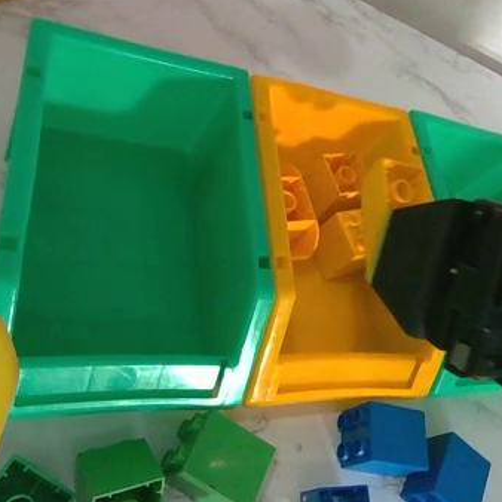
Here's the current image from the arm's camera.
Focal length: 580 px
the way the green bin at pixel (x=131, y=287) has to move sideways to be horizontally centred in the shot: right.
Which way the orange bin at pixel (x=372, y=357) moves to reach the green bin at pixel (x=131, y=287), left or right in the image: left.
